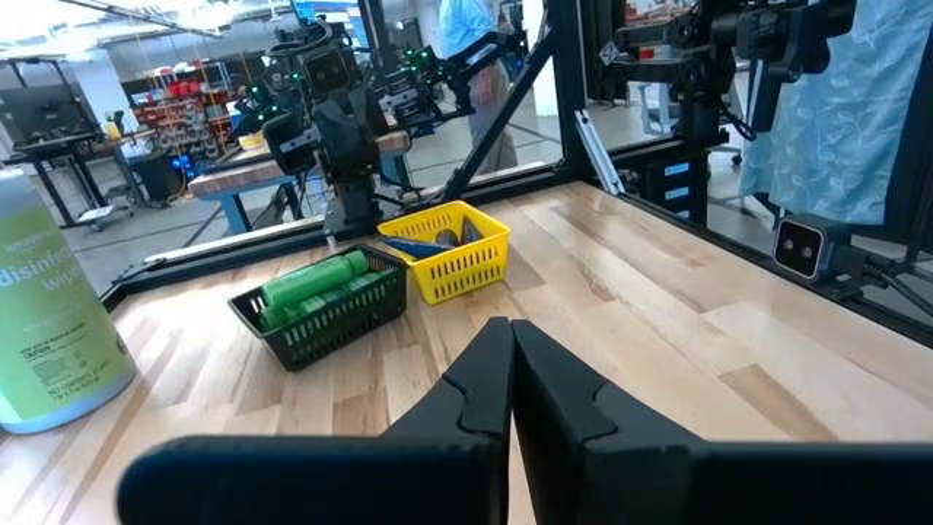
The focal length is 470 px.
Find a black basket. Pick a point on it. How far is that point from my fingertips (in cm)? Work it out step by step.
Where the fingertips would meet: pixel (513, 349), depth ≈ 11.0 cm
Black basket: pixel (309, 337), depth ≈ 41.8 cm
Forward = object depth - fingertip depth = 41.8 - 11.0 = 30.8 cm
Right of the fingertips ≈ -15.2 cm
Down from the fingertips ≈ 4.4 cm
Straight-line distance = sqrt(forward^2 + right^2 + down^2) = sqrt(30.8^2 + (-15.2)^2 + 4.4^2) = 34.6 cm
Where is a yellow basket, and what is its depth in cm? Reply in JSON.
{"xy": [455, 271], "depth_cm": 48.0}
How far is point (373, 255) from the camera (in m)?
0.523
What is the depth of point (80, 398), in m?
0.420
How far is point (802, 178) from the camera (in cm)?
214.8
